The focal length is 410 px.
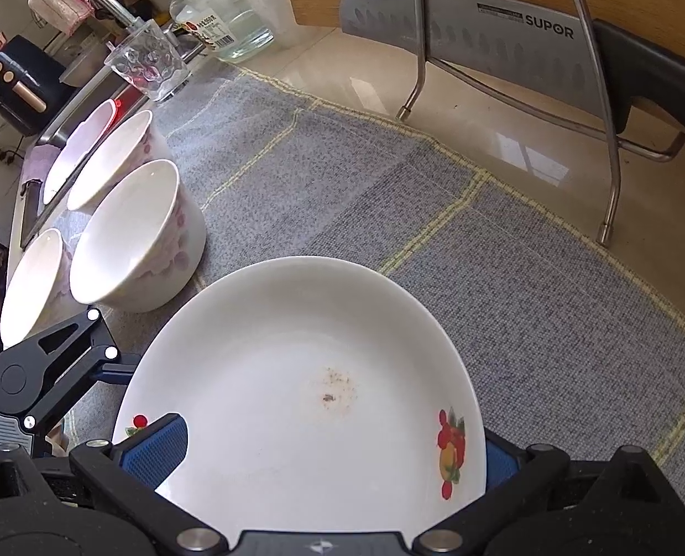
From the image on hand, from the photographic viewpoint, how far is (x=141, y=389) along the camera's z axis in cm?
17.0

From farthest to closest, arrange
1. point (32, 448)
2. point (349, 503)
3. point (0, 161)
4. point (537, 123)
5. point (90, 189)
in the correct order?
1. point (0, 161)
2. point (90, 189)
3. point (537, 123)
4. point (32, 448)
5. point (349, 503)

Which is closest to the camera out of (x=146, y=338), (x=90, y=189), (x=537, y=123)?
(x=537, y=123)

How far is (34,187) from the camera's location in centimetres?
64.6

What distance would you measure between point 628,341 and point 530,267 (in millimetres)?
55

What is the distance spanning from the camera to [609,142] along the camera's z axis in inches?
5.42

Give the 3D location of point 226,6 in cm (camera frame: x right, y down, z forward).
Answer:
(-11.4, -29.0, 35.4)

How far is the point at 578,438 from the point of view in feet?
0.422

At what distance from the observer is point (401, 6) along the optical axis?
0.600 feet

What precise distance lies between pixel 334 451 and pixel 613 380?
0.114m

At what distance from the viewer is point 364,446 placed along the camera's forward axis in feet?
0.469

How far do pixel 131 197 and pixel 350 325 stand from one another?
0.676 feet

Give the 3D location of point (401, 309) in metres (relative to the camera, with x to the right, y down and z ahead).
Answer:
(0.020, 0.011, 0.141)

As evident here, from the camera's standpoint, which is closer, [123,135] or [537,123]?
[537,123]

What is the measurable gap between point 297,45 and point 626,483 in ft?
1.414

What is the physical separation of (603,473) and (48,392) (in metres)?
0.239

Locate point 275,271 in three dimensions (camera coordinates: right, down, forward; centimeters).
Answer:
(-2.7, -0.3, 16.7)

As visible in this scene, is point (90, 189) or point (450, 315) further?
point (90, 189)

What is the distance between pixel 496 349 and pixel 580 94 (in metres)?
0.115

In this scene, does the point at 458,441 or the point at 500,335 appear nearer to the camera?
the point at 458,441

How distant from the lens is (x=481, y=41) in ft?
0.536

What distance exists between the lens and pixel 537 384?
0.477ft

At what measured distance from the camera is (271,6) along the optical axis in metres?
0.340
